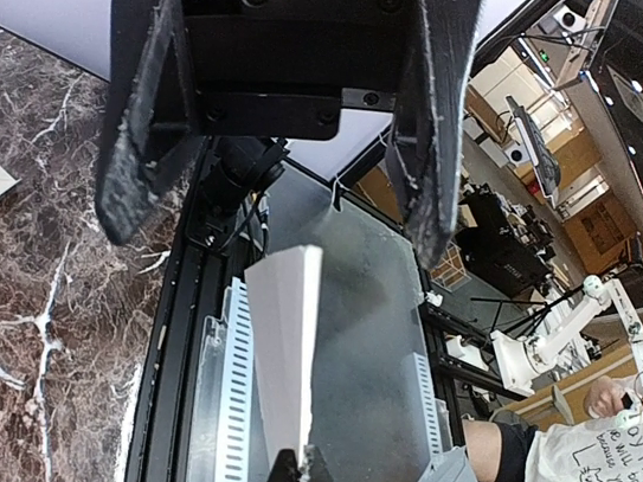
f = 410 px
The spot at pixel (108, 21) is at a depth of 20.9 inches.
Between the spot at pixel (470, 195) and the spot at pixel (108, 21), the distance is 140.1 inches.
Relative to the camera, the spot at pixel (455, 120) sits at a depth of 3.4 inches.
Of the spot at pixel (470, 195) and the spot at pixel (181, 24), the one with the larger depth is the spot at pixel (470, 195).
